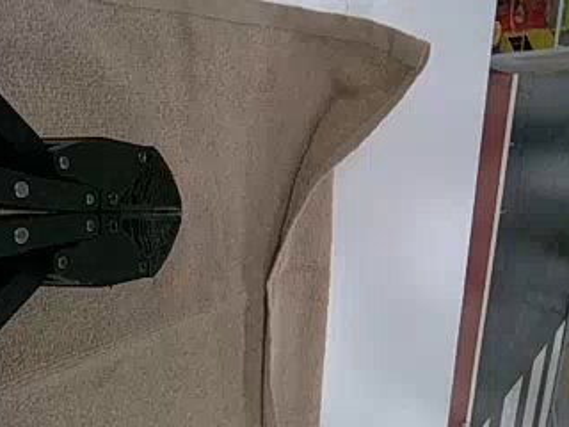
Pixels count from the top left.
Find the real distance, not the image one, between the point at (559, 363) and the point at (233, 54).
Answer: 7.120 meters.
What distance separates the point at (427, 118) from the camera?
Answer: 0.416 meters.
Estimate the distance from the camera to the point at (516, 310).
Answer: 3.645 meters.
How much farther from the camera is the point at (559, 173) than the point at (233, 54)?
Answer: 3.552 meters.
